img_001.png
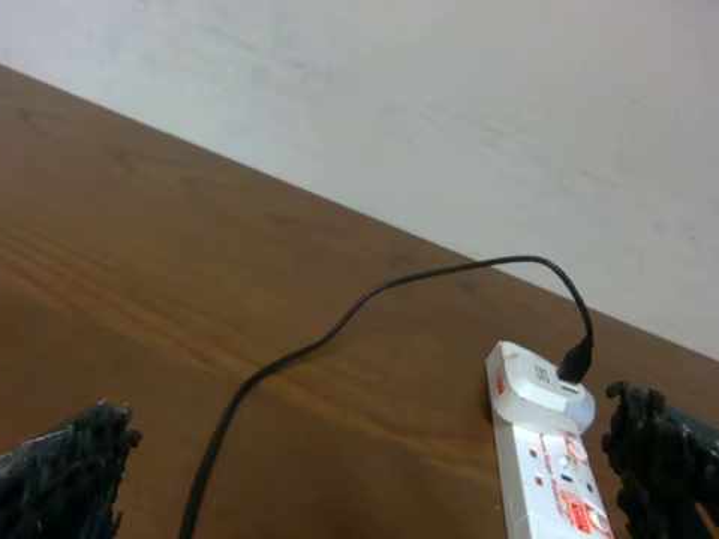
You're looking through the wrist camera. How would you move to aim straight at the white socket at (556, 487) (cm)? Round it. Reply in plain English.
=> Just 12 cm right and 18 cm down.
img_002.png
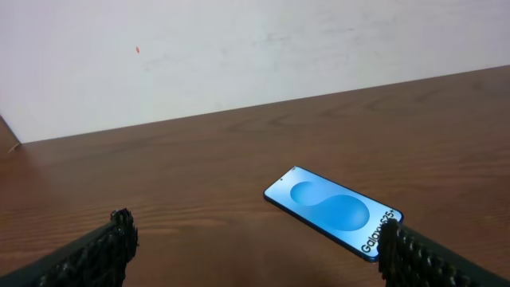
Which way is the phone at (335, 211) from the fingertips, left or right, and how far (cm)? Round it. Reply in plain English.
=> For the phone at (335, 211): 9 cm right.
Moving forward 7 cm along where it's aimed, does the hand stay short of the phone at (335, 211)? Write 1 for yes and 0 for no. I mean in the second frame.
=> 1
